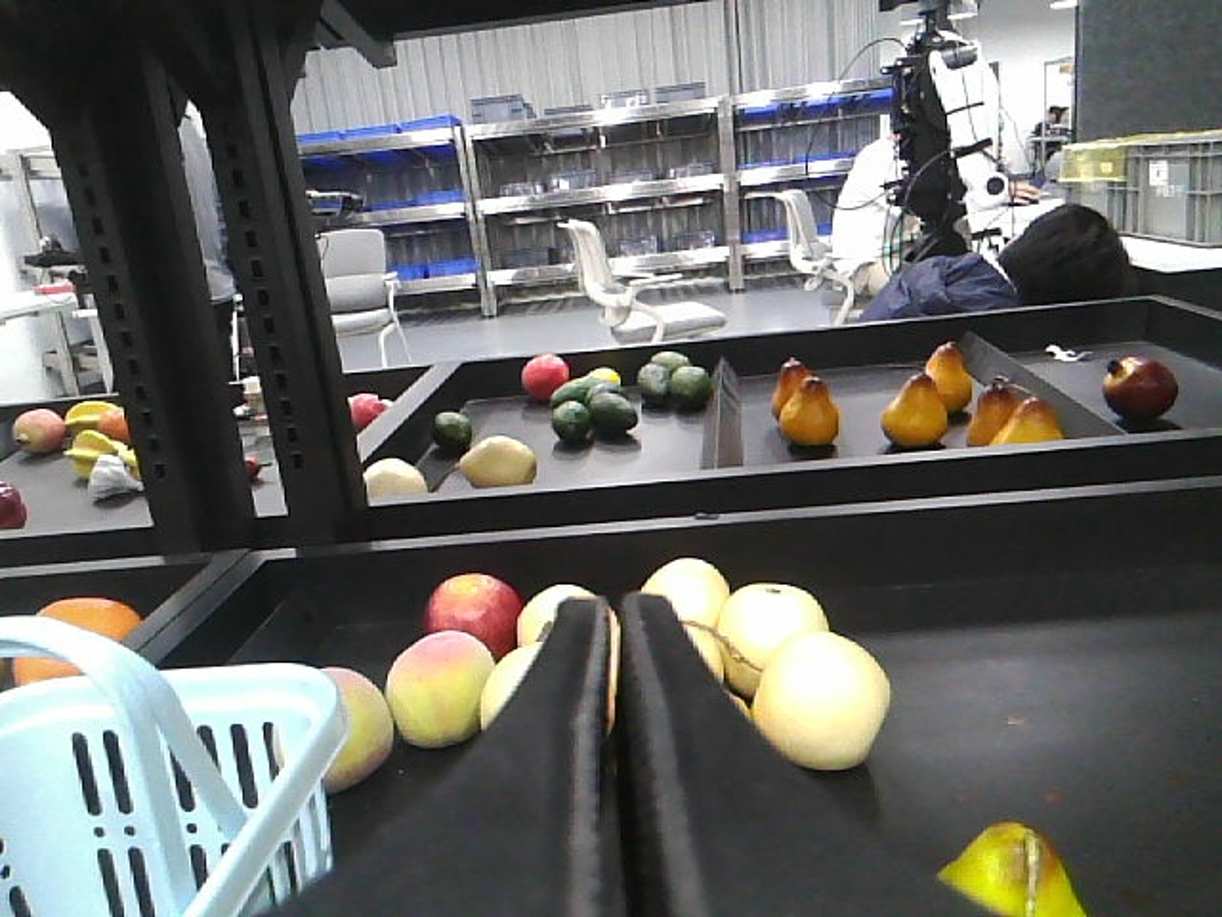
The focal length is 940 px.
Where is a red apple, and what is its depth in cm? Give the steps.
Position in the image: (1138, 386)
Edges: (1140, 356), (1140, 419)
Span in pixels = 419 - 356 = 63 px
Real span ≈ 7.5 cm
Distance = focal length · real span / span in pixels = 940 · 7.5 / 63 = 111.9 cm
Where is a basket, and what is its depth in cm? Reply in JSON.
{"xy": [163, 793], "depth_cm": 30.5}
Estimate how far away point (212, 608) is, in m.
0.758
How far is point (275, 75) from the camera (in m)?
0.815
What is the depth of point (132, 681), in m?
0.299
